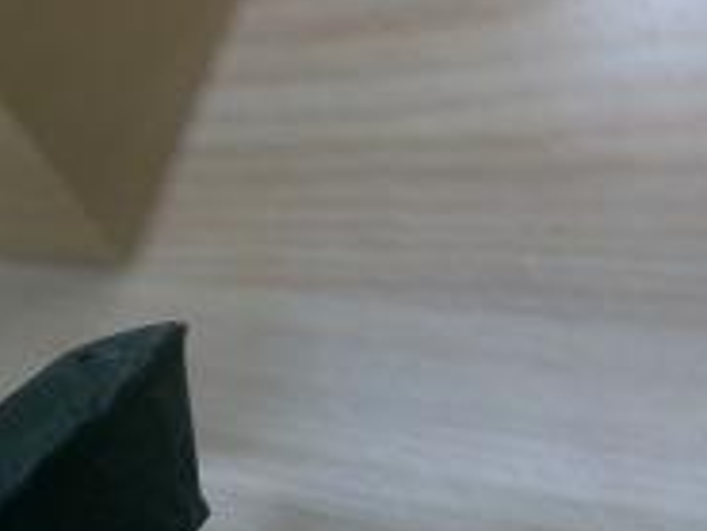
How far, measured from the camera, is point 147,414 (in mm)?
81

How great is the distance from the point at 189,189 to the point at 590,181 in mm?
67

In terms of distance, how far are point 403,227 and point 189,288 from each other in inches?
1.36

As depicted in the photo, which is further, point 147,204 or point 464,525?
point 147,204

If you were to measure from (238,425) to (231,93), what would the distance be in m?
0.065

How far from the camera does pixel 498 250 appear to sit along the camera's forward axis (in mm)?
128

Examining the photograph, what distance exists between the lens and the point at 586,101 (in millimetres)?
141

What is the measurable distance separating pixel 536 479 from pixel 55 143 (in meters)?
0.080

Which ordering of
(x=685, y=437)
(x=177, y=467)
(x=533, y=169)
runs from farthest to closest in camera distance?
(x=533, y=169), (x=685, y=437), (x=177, y=467)

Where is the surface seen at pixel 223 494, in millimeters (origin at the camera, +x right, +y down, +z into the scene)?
(-17, 31, 116)

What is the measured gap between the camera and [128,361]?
0.081 meters

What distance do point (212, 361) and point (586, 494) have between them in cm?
5.8

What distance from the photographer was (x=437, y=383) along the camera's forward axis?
118 mm

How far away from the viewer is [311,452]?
0.117m

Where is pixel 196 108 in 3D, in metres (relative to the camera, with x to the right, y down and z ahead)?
(-0.027, -0.028, 0.157)

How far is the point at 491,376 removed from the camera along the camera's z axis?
117 mm

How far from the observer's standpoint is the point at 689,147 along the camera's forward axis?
0.433 ft

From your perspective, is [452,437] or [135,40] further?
[135,40]

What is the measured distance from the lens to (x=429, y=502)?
110mm

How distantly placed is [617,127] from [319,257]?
5.4cm

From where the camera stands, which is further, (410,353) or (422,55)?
(422,55)

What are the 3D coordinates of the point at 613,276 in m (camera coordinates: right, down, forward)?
(0.039, 0.002, 0.122)

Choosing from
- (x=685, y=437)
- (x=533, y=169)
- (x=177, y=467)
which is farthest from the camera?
(x=533, y=169)
